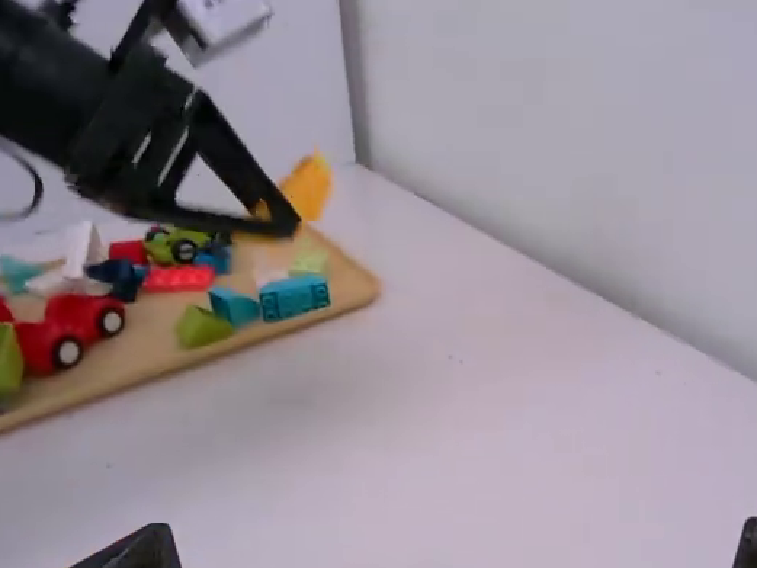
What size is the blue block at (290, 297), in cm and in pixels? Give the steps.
Physical span ≈ 6.1 cm
Edge pixels: (261, 305), (327, 288)
Span in pixels = sqrt((327 - 261)^2 + (305 - 288)^2) = 68 px
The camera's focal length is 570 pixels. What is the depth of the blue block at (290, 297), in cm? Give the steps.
Distance = focal length * physical span / span in pixels = 570 * 6.1 / 68 = 51.1 cm
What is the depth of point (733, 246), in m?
0.47
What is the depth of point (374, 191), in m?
0.81
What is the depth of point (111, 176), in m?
0.26
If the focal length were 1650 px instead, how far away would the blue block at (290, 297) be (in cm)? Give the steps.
Distance = focal length * physical span / span in pixels = 1650 * 6.1 / 68 = 148.0 cm
